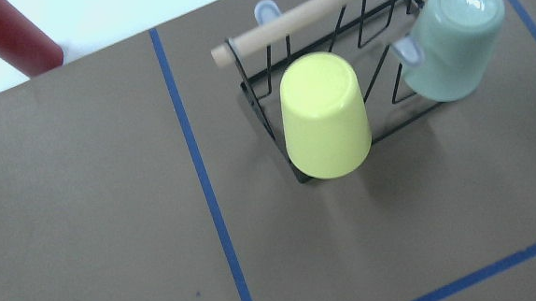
- Would the green cup at [325, 118] make it through a 5cm-wide passage?
- no
- What's the span of the green cup at [325, 118] along its longest direction?
- roughly 9.7cm
- What distance is the green cup at [325, 118] from the camera at?
- roughly 30.6cm
